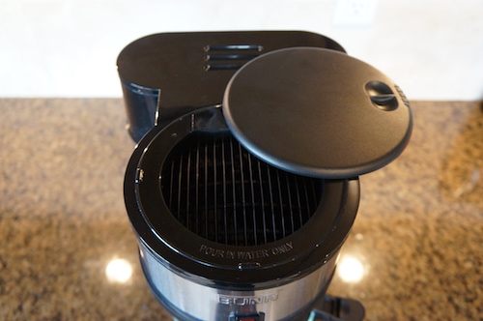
[request] What would a ruler say the bunn logo text at 246,299 is, lengthwise? I need it in mm. Answer in a sentence.
[reply] Measured along its longest side, the bunn logo text at 246,299 is about 43 mm.
[request] Okay, and how long is the circular lid at 318,113? I need it in mm. Answer in a sentence.
[reply] Judging from the image, the circular lid at 318,113 is about 147 mm long.
[request] How far off is the bunn logo text at 246,299 from whoever took this picture? I need it in mm. Answer in a sentence.
[reply] The scene depth at the bunn logo text at 246,299 is 486 mm.
[request] Which object has the greater depth, the black plastic housing at 192,70 or the circular lid at 318,113? Answer in a sentence.
[reply] Ranking the black plastic housing at 192,70 and the circular lid at 318,113 by depth, the farther comes out as the black plastic housing.
